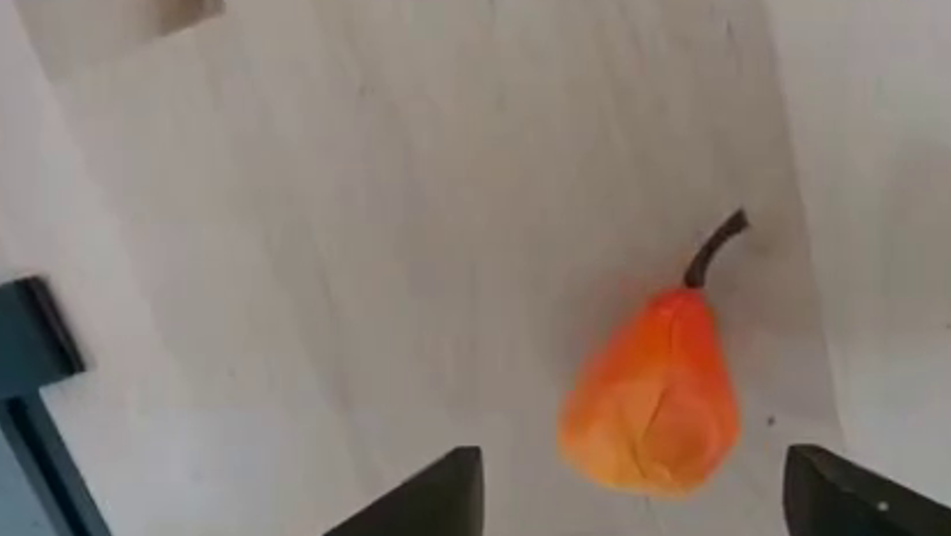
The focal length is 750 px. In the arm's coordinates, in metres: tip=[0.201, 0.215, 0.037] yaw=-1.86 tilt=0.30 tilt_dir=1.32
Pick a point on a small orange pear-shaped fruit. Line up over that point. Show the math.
Small orange pear-shaped fruit: at (654, 403)
Spot straight below the gripper: (650, 434)
Gap right in the picture ~ 0.000 m
Gap up in the picture ~ 0.004 m
Picture right, in the arm's axes = (cos(yaw), sin(yaw)) = (cos(-1.86), sin(-1.86)) = (-0.285, -0.958)
Picture up, in the arm's axes = (-sin(yaw), cos(yaw)) = (0.958, -0.285)
Move = gap right * picture right + gap up * picture up = 0.000 * (-0.285, -0.958) + 0.004 * (0.958, -0.285) = (0.004, -0.001) m
Goal = tip + move = (0.201, 0.215) + (0.004, -0.001) = (0.205, 0.214) m
Distance to move = sqrt(0.004**2 + (-0.001)**2) = 0.004 m
Lined up before moving (within 0.02 m)? 0.004 < 0.02, so yes
